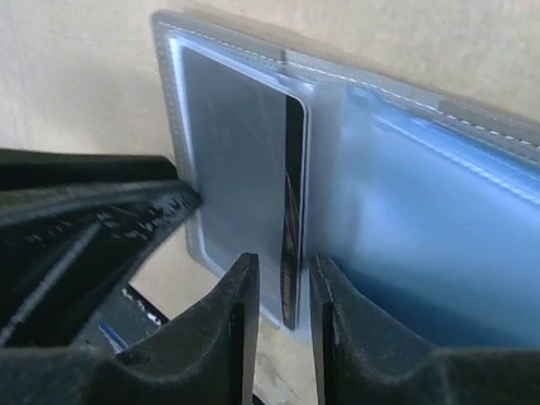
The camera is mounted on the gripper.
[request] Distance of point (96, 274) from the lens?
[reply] About 17.0 centimeters from the camera.
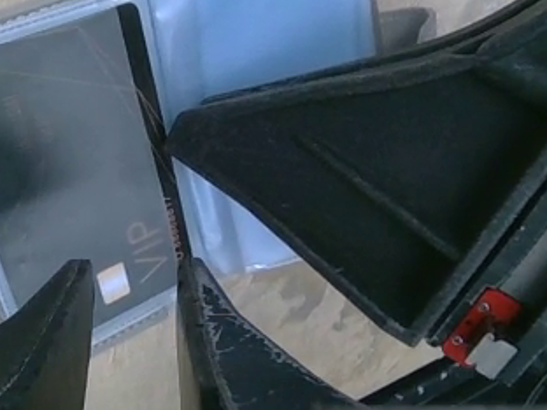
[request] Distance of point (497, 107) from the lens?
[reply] About 15.0 centimeters from the camera.
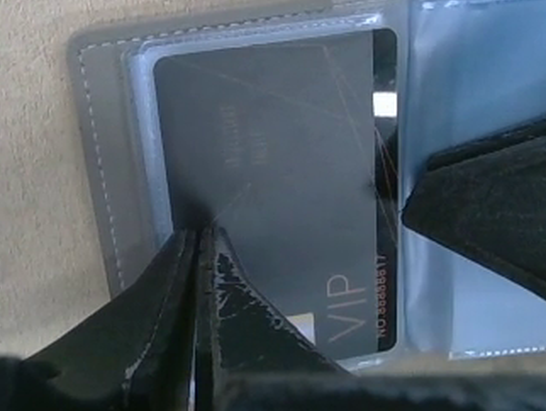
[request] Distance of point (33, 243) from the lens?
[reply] About 14.9 centimeters from the camera.
